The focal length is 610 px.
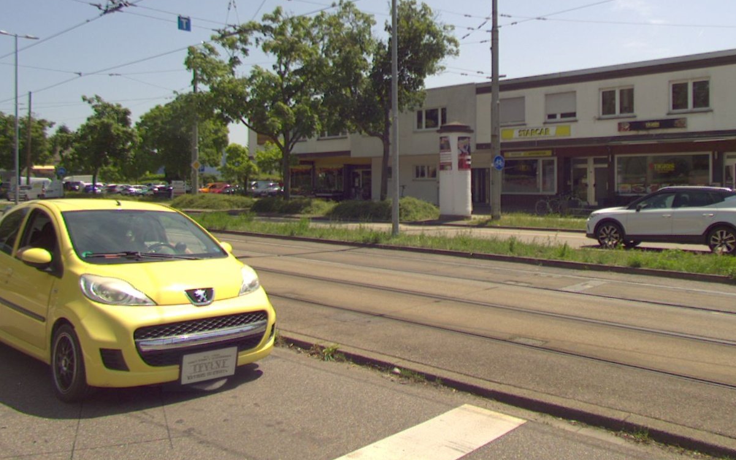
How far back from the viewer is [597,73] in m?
28.2

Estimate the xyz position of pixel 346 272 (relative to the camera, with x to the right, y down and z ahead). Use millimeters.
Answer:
(-369, 721, 11216)

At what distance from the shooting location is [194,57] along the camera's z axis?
34162 mm

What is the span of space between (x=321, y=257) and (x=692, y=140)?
2125 centimetres

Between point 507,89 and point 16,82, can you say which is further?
point 16,82

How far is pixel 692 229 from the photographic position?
1359cm

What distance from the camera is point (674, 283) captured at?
9.48 metres

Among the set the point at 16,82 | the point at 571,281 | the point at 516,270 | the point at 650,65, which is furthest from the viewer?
the point at 16,82

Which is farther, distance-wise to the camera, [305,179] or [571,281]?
[305,179]

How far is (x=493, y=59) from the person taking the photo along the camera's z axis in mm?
24314

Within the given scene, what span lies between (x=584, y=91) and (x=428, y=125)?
12.1 meters

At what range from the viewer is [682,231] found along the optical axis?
13.7 m

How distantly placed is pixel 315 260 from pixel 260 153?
31.0 meters

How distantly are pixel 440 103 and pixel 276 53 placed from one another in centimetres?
967

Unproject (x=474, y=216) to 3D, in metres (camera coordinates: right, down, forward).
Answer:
(5.14, -0.64, 29.18)

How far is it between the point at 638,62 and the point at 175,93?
41.8 metres

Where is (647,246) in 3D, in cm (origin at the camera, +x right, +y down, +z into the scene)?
(666, 39, 1430)

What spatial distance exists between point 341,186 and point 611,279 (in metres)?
35.5

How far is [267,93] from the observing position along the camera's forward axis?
30.2 metres

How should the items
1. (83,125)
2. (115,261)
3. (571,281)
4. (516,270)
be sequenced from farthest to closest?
1. (83,125)
2. (516,270)
3. (571,281)
4. (115,261)

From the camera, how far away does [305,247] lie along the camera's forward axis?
51.8ft

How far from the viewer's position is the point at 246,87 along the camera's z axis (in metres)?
35.1

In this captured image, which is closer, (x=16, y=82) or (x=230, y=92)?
(x=230, y=92)
